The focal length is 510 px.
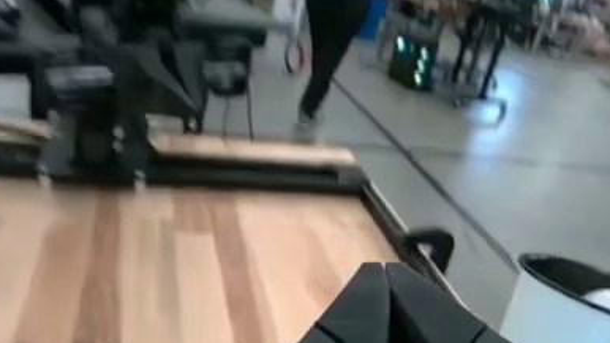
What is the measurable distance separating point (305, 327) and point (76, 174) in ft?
1.133

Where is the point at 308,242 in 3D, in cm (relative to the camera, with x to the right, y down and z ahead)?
(0.6, 8.8, 63.3)

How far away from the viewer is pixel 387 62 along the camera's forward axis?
532.4 centimetres

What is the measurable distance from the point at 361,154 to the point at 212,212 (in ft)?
8.922

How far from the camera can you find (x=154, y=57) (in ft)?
1.416

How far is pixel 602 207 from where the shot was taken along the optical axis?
3290mm

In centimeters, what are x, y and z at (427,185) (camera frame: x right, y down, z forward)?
(75.0, 8.8, 309.1)

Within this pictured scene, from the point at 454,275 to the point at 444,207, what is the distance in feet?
2.195

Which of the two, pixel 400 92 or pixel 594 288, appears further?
pixel 400 92

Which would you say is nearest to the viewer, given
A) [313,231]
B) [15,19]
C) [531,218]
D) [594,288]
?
[594,288]

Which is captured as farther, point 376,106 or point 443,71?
point 443,71

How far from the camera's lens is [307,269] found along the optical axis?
58.3 centimetres

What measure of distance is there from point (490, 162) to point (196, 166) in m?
3.326

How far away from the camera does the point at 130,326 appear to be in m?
0.453

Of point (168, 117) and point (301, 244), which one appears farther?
point (301, 244)

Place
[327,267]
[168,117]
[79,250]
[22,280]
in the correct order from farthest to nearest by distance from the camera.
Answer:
[327,267]
[79,250]
[22,280]
[168,117]

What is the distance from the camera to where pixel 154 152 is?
2.293 ft

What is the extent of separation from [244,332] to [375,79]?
487.2cm

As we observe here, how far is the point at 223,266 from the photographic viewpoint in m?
0.557

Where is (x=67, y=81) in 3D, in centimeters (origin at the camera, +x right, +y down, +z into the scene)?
(-18.8, -7.1, 42.2)

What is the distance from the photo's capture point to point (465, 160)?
3.583m

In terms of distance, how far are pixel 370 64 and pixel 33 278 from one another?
524.6 cm

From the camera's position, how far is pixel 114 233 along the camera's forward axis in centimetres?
57.6
